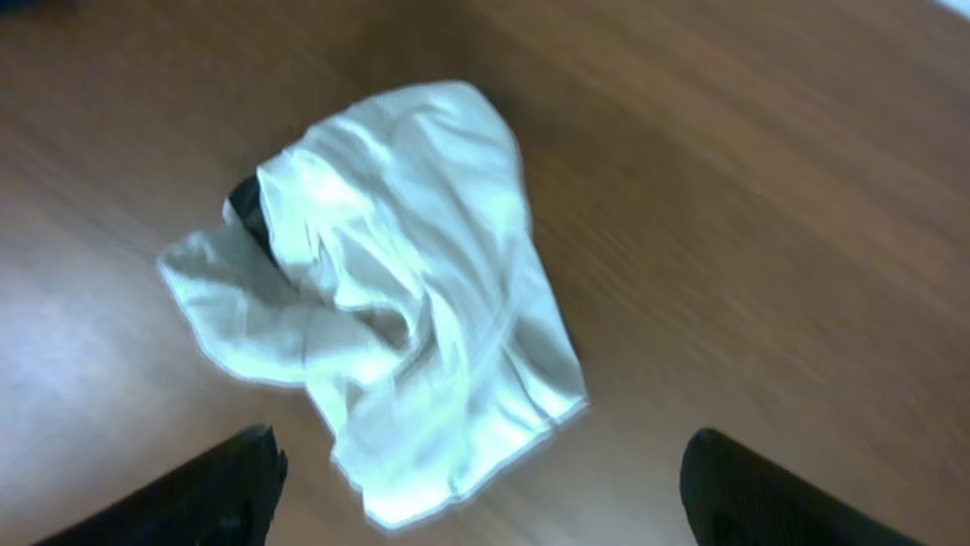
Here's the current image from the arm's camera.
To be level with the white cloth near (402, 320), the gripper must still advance 111 mm.
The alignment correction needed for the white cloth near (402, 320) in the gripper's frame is 34 mm left and 36 mm down.
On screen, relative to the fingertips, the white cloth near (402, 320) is higher.
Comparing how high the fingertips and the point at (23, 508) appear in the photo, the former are higher.
